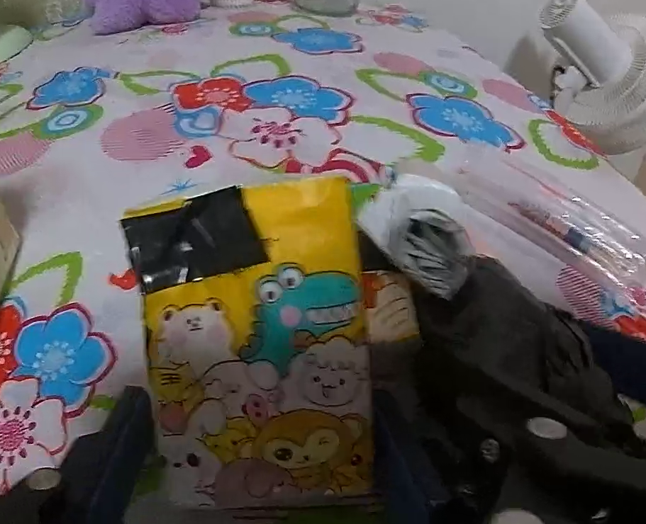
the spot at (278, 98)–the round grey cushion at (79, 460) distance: Not in the image.
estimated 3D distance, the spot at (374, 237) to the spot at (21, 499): 11.0 cm.
